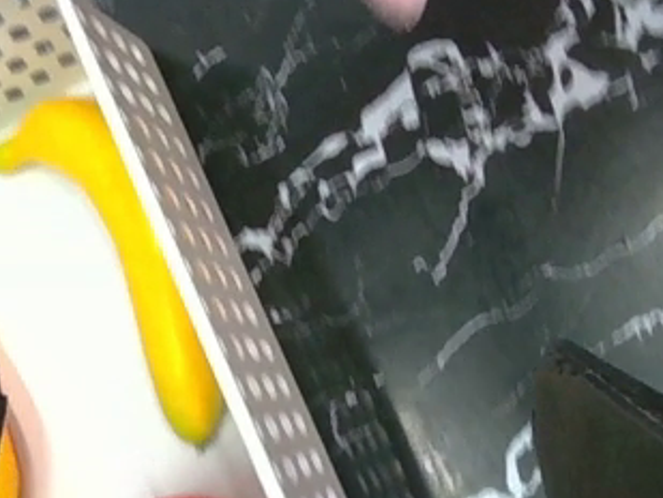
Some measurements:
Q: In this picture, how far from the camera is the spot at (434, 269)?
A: 0.356 m or so.
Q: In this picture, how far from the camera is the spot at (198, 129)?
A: 0.392 m or so.
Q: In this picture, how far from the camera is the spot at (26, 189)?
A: 0.410 m or so.
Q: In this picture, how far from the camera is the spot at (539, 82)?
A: 0.351 m or so.
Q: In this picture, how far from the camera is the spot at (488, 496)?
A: 0.342 m or so.
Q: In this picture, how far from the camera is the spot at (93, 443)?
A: 0.387 m or so.
